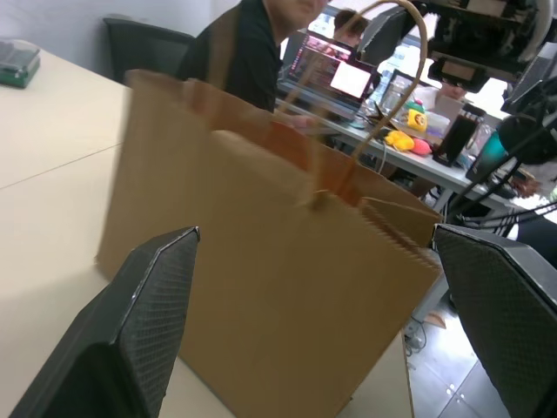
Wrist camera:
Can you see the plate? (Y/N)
N

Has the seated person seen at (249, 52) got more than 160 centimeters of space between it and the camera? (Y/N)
N

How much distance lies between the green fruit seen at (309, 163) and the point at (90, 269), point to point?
I can't find the green fruit in this picture.

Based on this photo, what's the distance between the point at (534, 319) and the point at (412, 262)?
8.5 centimeters

